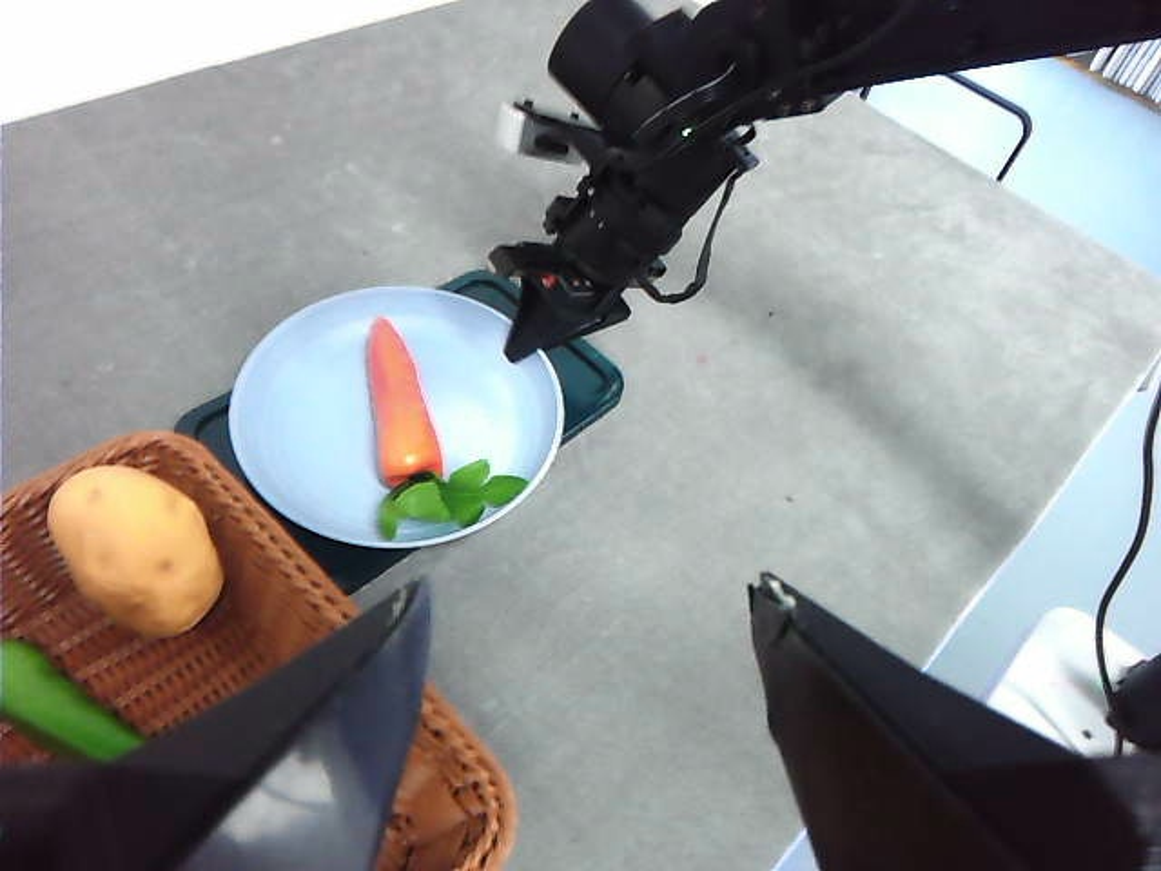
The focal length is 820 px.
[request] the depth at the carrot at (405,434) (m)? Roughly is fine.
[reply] 0.50 meters
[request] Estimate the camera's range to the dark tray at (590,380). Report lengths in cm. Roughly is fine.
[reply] 61 centimeters
